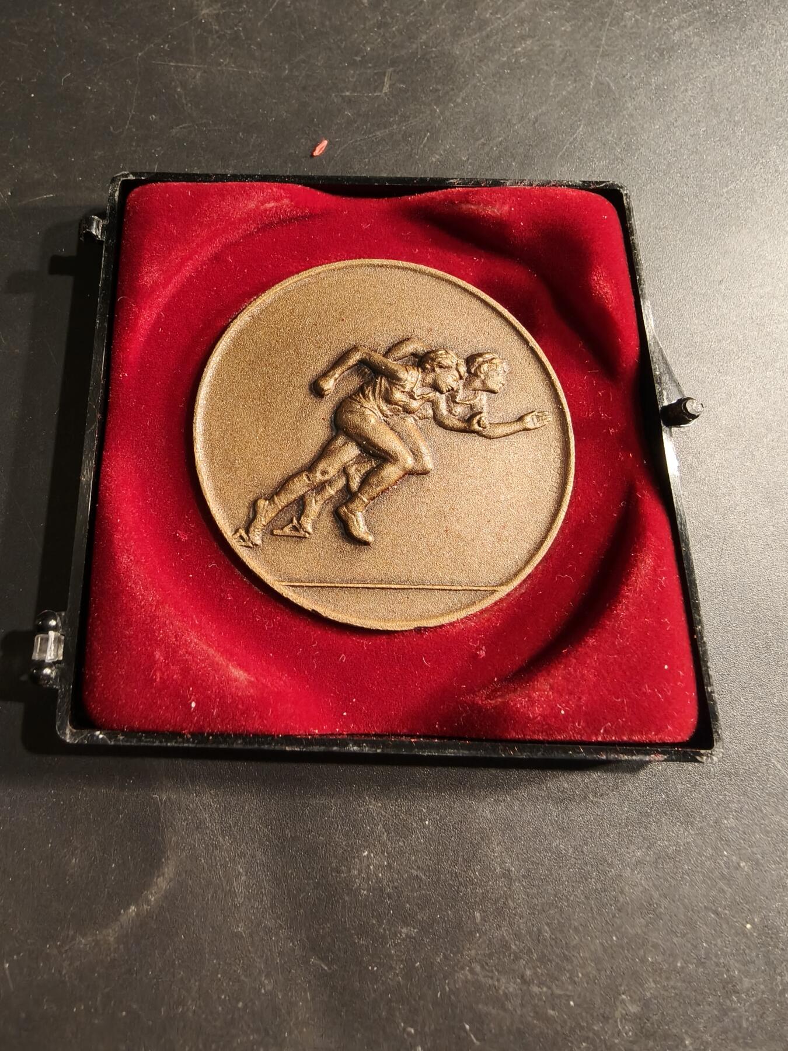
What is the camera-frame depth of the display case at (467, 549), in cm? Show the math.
Opposite edges: (29, 664), (708, 664)
Real span parallel to the image plane ≈ 11.0 cm
Span in pixels = 708 - 29 = 679 px
Focal length ≈ 700 px
Distance from the camera = focal length · real span / span in pixels = 700 · 11.0 / 679 = 11.3 cm
